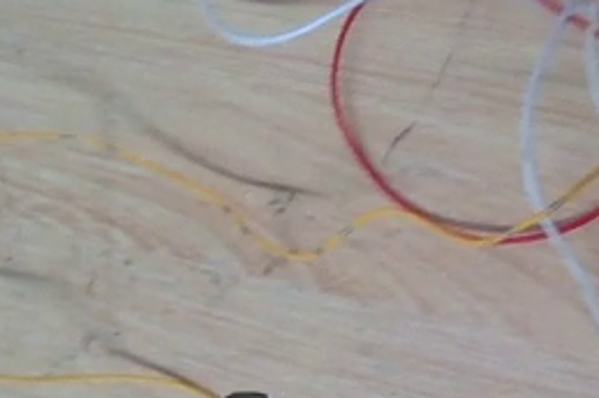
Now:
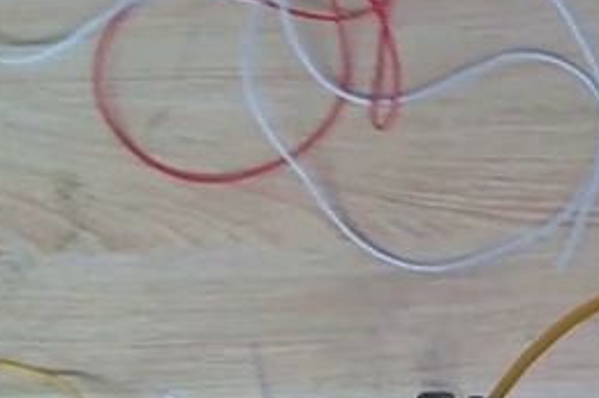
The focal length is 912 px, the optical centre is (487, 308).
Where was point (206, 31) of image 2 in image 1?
[482, 27]
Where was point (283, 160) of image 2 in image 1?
[552, 231]
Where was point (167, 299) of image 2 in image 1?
[383, 368]
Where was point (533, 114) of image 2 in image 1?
out of view
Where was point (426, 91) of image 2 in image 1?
out of view
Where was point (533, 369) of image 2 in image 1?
out of view
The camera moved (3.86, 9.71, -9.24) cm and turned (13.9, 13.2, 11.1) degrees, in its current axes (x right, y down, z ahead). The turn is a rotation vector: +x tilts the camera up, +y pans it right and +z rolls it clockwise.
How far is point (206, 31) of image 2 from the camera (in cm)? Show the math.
In image 1: (482, 27)
Lens distortion: small
Corrected for the turn = (482, 27) rotated by (-13.9, -13.2, -11.1) degrees = (240, 277)
Disparity in y = 277 − 31 = 246 px
Pixels from centre = 277 − 308 = -31 px
Depth = (focal length × move down − pixels from centre × move ahead) / disparity = (912 × 9.71 − (-31) × (-9.24)) / 246 = (8855.52 − 286.44) / 246 = 8569.08 / 246 = 34.8 cm
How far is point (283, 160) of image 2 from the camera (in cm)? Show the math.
In image 1: (552, 231)
Lens distortion: small
Corrected for the turn = (552, 231) rotated by (-13.9, -13.2, -11.1) degrees = (346, 463)
Disparity in y = 463 − 160 = 303 px
Pixels from centre = 463 − 308 = 155 px
Depth = (focal length × move down − pixels from centre × move ahead) / disparity = (912 × 9.71 − 155 × (-9.24)) / 303 = (8855.52 − (-1432.2)) / 303 = 10287.72 / 303 = 34.0 cm
